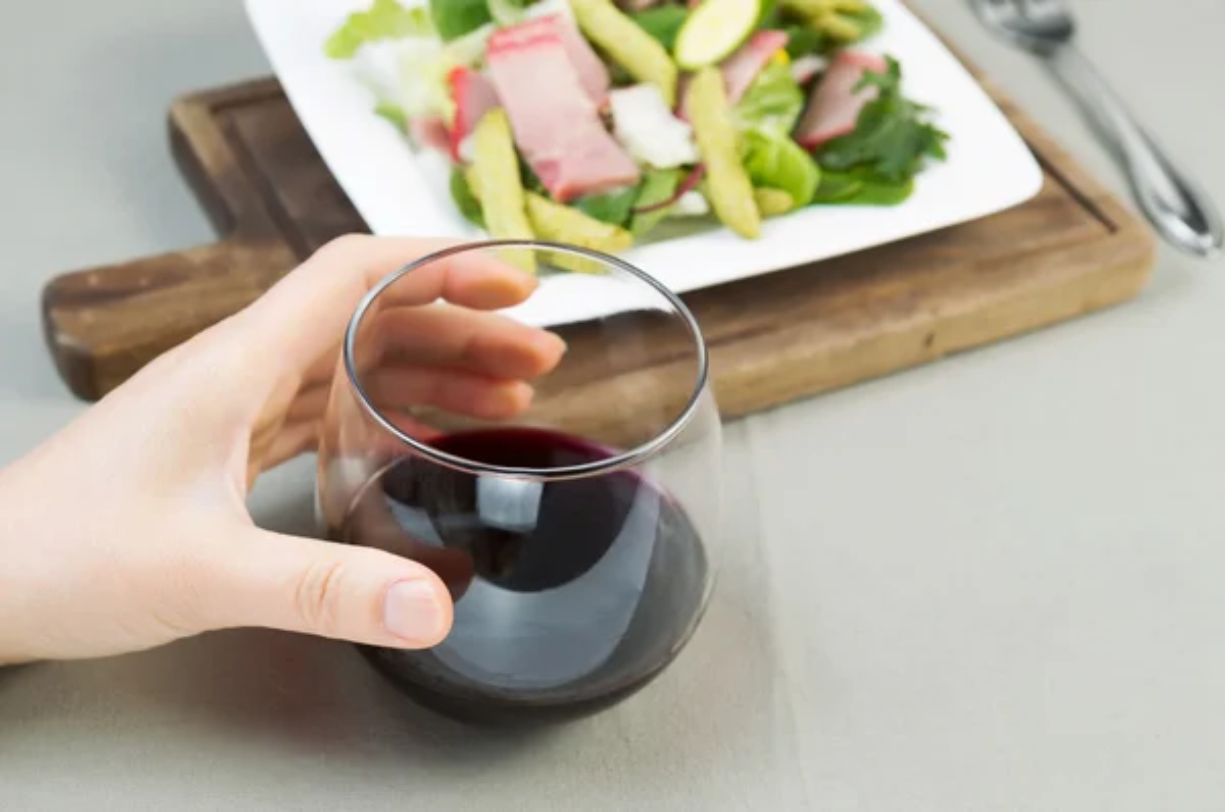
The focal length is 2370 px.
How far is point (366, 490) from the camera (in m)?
0.511
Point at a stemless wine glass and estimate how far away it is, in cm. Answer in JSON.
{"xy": [529, 478], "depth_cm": 48.2}
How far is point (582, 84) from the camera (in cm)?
72.4
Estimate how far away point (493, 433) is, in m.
0.546
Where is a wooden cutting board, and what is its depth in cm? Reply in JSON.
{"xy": [738, 317], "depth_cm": 67.3}
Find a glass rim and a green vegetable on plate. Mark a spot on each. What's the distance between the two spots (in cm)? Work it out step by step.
Glass rim: pixel (531, 472), depth ≈ 48.0 cm
Green vegetable on plate: pixel (721, 154), depth ≈ 69.8 cm
Gap across the image ≈ 10.0 cm
Depth gap = 69.8 − 48.0 = 21.8 cm
Total distance = √(gap across the image² + depth gap²) = √(10.0² + 21.8²) = 24.0 cm
